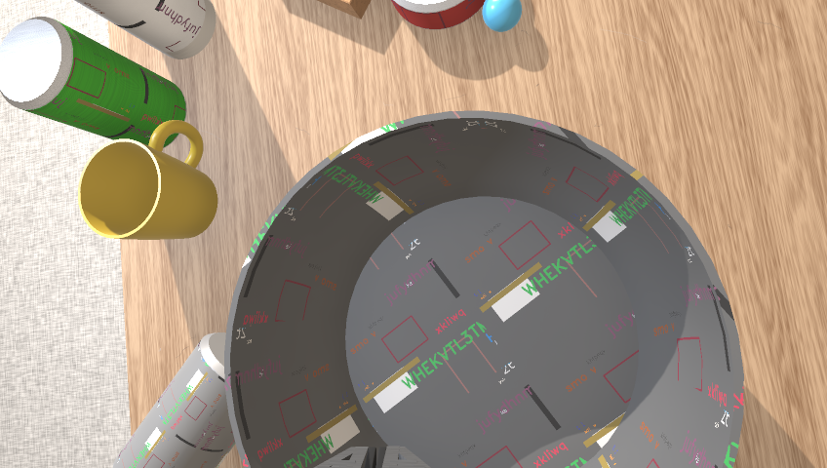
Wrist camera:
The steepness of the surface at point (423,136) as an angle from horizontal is 87°.
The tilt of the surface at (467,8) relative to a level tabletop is 90°.
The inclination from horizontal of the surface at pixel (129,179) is 85°.
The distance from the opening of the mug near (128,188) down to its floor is 7.2 cm.
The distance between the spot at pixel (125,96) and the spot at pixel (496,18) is 28.3 cm.
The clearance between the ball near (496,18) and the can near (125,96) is 26.6 cm.
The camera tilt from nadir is 16°.
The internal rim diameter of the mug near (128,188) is 7.0 cm.
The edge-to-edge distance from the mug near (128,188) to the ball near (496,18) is 24.0 cm.
